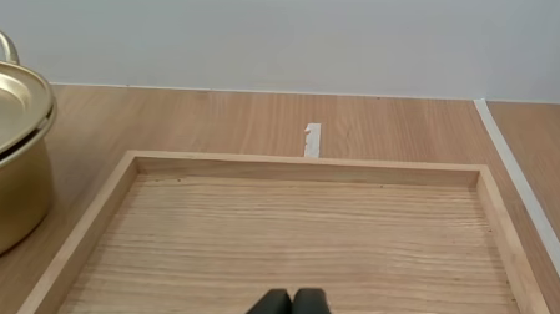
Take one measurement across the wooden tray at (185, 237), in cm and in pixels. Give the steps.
Real size ≈ 26.0 cm
Edge pixels: (53, 260), (533, 276)
Apparent size = sqrt((533 - 53)^2 + (276 - 260)^2) = 480 px
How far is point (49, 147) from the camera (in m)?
0.382
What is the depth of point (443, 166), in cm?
34.7
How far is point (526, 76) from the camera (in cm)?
47.4
